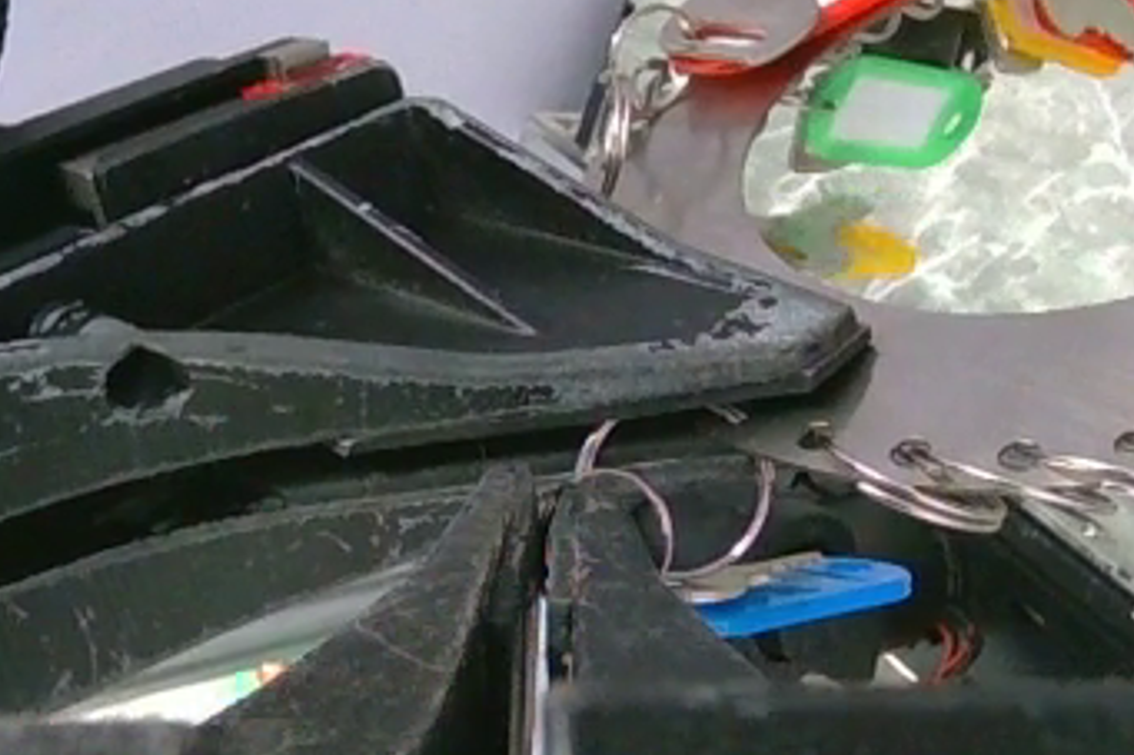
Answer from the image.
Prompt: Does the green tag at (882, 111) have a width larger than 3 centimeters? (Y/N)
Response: N.

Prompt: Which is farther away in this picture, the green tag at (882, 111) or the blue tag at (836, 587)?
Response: The green tag.

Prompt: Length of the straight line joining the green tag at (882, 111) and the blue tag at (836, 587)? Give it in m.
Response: Around 0.095 meters.

